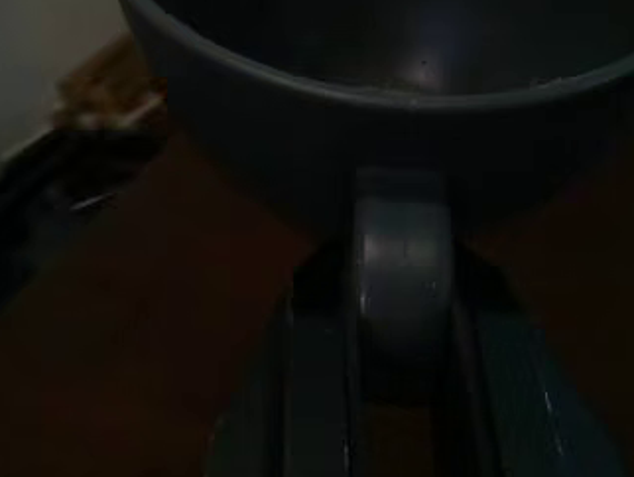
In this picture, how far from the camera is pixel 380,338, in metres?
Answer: Approx. 0.09 m
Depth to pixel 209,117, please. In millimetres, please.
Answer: Approx. 104 mm
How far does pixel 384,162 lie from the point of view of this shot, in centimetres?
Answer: Approx. 10 cm
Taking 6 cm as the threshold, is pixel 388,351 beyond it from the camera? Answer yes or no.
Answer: Yes
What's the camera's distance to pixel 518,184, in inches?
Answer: Approx. 4 in
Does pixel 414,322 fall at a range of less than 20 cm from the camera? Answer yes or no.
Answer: Yes
